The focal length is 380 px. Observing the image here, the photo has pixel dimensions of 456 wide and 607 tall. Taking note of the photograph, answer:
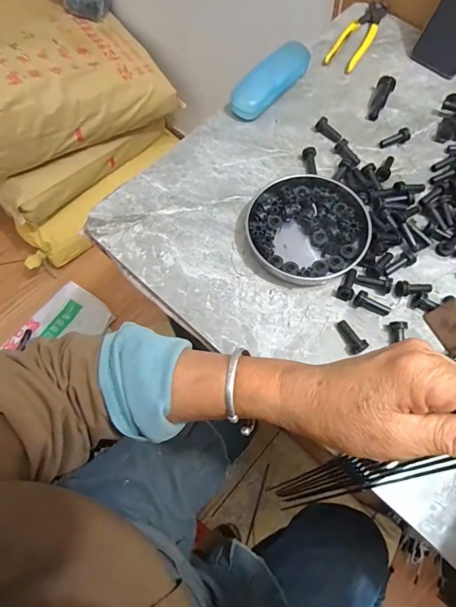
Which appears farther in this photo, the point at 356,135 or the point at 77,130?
the point at 77,130

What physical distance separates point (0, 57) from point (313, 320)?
102.2 cm

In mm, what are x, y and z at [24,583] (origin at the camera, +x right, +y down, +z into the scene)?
(-106, 146, 196)

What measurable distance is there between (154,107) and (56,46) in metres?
0.288

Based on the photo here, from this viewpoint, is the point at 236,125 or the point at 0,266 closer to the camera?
the point at 236,125

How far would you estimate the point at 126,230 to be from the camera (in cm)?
46.5

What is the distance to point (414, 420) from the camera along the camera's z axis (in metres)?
0.198

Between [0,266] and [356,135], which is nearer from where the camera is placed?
[356,135]

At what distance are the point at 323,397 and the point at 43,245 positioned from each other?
1252 mm

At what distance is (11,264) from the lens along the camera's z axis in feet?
4.477

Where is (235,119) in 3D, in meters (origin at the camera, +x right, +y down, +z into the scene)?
(0.011, -0.261, 0.534)

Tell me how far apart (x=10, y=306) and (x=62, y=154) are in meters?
0.627

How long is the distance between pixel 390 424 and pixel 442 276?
12.01 inches

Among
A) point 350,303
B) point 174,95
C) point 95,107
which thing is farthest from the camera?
point 174,95

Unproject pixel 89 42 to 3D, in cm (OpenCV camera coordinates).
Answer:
(-40.0, -75.7, 109.2)

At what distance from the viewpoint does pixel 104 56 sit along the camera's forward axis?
3.506 feet

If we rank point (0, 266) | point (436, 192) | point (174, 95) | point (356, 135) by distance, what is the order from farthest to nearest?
1. point (0, 266)
2. point (174, 95)
3. point (356, 135)
4. point (436, 192)

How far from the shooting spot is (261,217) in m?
0.451

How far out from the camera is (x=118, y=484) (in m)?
0.521

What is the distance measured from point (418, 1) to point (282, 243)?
0.492 m

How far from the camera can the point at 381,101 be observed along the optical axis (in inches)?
20.90

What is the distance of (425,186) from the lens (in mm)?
481

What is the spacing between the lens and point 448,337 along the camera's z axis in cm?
39.5
